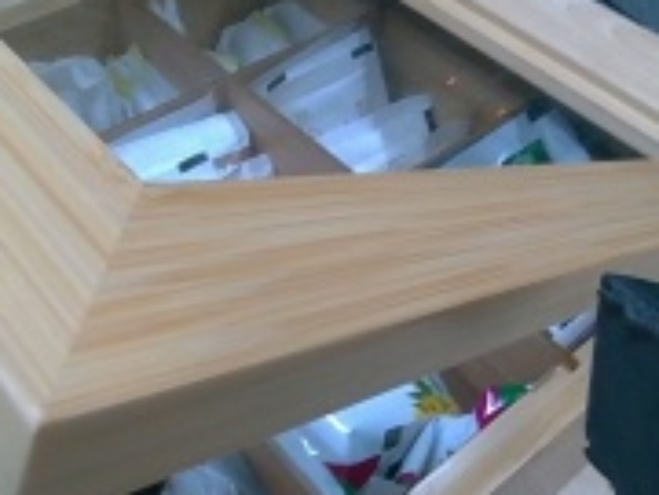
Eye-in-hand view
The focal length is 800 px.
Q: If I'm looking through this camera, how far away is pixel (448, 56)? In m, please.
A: 0.276 metres
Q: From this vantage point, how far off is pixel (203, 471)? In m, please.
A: 0.173 metres
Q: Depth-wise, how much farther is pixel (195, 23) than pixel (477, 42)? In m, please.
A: 0.048 metres
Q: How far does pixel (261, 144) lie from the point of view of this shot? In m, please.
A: 0.256 metres
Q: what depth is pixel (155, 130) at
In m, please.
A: 0.244 metres
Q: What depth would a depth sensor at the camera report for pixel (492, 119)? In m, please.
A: 0.267 metres
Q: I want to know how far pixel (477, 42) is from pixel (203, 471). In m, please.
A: 0.174 metres
